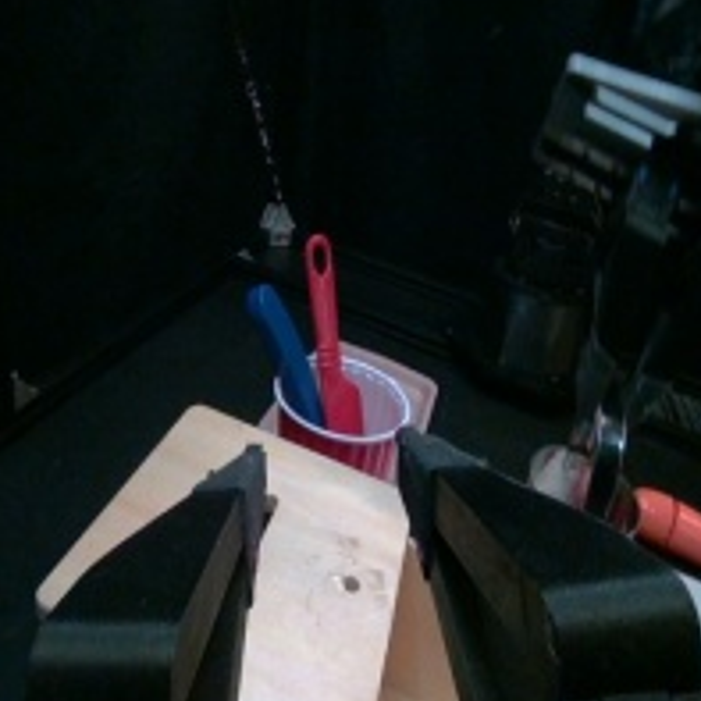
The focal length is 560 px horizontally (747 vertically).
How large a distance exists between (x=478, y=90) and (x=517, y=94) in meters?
0.052

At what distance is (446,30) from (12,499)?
0.682 m

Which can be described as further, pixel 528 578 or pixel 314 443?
pixel 314 443

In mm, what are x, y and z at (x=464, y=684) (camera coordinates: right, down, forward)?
(22, 49, 108)

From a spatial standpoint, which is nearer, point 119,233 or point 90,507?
point 90,507

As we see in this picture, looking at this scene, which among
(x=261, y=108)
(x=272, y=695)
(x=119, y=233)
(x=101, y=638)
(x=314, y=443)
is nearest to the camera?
(x=101, y=638)

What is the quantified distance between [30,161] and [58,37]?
7.7 centimetres

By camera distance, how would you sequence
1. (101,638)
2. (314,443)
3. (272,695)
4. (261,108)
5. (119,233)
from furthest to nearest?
(261,108)
(119,233)
(314,443)
(272,695)
(101,638)

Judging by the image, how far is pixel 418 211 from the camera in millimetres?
848

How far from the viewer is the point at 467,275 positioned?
855 mm

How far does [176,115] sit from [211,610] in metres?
0.563

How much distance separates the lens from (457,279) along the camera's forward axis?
0.861 metres

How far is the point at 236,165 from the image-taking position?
72.1 cm

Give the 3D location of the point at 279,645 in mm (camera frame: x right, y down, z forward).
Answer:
(-28, 89, 219)

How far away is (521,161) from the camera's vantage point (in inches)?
31.39

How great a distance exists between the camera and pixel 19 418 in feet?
1.385

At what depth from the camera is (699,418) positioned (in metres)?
0.661

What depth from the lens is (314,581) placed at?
247 mm

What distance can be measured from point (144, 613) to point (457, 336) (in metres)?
0.623

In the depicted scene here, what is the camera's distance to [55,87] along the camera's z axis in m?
0.427

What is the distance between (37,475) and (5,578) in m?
0.080

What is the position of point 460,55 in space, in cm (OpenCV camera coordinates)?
(15.0, -30.3, 77.9)
